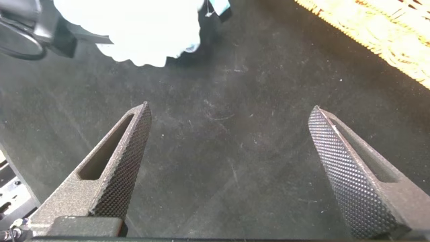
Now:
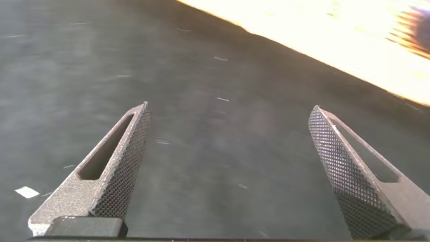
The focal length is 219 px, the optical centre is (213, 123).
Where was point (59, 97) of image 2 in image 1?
[177, 74]
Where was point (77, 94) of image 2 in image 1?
[194, 76]
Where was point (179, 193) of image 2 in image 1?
[255, 195]
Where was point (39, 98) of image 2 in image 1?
[161, 70]
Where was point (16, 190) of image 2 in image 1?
hidden
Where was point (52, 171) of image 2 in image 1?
[150, 134]
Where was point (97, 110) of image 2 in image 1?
[206, 95]
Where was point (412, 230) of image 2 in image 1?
on the gripper
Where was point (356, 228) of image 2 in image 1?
on the gripper
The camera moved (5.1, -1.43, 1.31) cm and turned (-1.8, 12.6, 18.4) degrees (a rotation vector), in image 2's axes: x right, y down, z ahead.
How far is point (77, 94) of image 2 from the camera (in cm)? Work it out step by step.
Same point in image 1: (194, 76)
Lens distortion: small
Without the rotation = (194, 76) rotated by (1.8, -12.6, -18.4) degrees = (128, 83)
Parallax in x = 128 - 77 = 51 px
Pixels from centre = 128 - 213 = -85 px
Depth = (focal length · move right - pixels from centre · move ahead) / parallax = (219 · 5.1 - (-85) · 1.31) / 51 = (1116.9 - (-111.35)) / 51 = 1228.25 / 51 = 24.1 cm
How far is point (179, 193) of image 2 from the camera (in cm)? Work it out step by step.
Same point in image 1: (255, 195)
Lens distortion: small
Without the rotation = (255, 195) rotated by (1.8, -12.6, -18.4) degrees = (226, 177)
Parallax in x = 226 - 179 = 47 px
Pixels from centre = 226 - 213 = 13 px
Depth = (focal length · move right - pixels from centre · move ahead) / parallax = (219 · 5.1 - 13 · 1.31) / 47 = (1116.9 - 17.03) / 47 = 1099.87 / 47 = 23.4 cm
